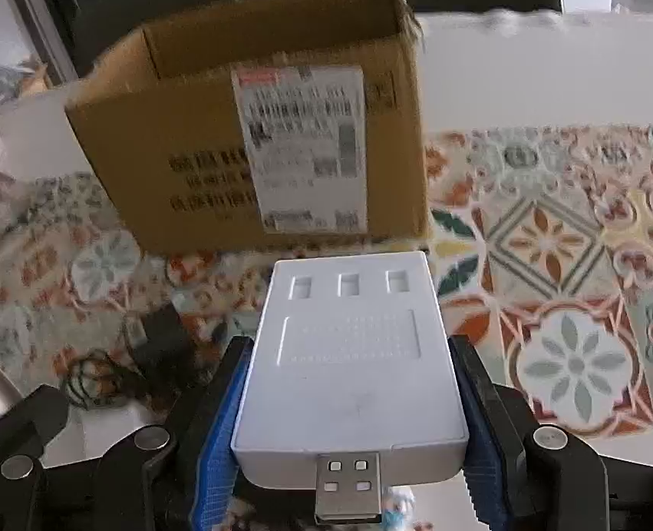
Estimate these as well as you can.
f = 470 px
Question: Depth reading at the surface at <116, 333>?
Answer: Looks like 0.344 m.

Question: Which would the camera see as farther away: the surface at <436, 8> or the white USB hub at <354, 357>?
Answer: My answer is the surface at <436, 8>.

Question: From the camera's point of view, how much farther is the surface at <1, 137> than the surface at <496, 224>?
Answer: The surface at <1, 137> is farther by 0.325 m.

